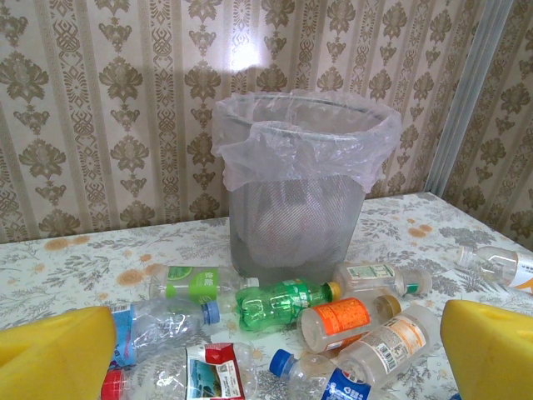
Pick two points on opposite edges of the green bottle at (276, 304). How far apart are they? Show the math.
True size ≈ 16.2 cm
Edges: (238, 312), (341, 293)
Apparent size = √((341 − 238)² + (312 − 293)²) = 105 px
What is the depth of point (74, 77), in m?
0.524
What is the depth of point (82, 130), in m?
0.563
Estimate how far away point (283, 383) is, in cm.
40.3
